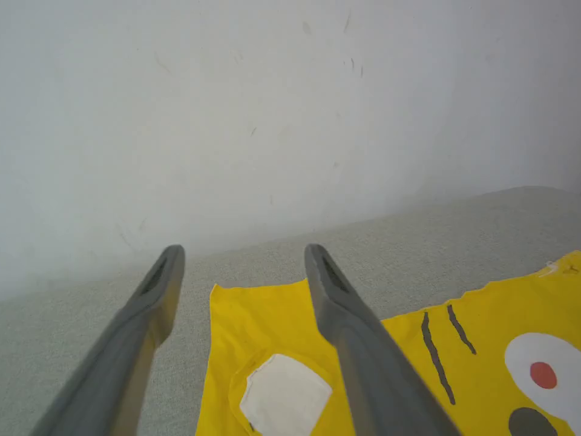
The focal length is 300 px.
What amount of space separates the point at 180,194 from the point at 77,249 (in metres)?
0.199

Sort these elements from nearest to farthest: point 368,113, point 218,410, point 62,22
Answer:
point 218,410, point 62,22, point 368,113

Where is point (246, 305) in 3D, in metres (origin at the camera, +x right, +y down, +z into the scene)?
(-0.048, 0.093, 0.318)

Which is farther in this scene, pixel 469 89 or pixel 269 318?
pixel 469 89

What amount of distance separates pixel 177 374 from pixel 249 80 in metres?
0.361

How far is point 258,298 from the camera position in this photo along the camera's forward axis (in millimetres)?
327

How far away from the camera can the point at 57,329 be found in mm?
299

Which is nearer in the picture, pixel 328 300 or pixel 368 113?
pixel 328 300

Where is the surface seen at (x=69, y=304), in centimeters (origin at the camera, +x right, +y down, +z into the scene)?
(-27.1, 10.7, 33.6)

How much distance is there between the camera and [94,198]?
0.420 meters

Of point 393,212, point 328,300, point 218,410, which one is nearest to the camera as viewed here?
point 328,300

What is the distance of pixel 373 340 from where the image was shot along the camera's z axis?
0.232 feet

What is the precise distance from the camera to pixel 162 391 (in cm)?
24.1

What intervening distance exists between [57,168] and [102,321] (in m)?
0.230

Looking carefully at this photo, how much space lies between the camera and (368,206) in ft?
2.057

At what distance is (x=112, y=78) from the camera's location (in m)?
0.339

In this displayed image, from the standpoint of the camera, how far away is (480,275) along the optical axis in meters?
0.360

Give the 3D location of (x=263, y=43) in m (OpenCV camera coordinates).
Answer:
(-0.035, -0.229, 0.380)

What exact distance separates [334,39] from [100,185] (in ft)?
1.303

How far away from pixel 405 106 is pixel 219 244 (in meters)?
0.405

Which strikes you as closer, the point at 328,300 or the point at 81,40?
the point at 328,300

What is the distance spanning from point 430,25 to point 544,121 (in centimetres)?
39.2

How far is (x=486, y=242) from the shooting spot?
416mm
